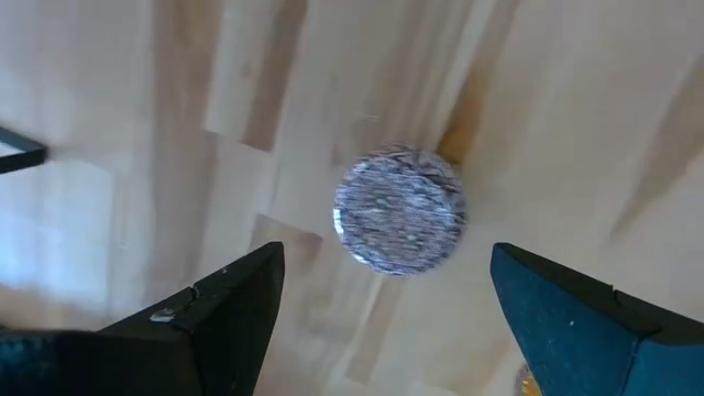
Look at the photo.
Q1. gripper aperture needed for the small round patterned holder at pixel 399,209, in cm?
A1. 6.2 cm.

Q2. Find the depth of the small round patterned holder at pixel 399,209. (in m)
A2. 0.166 m.

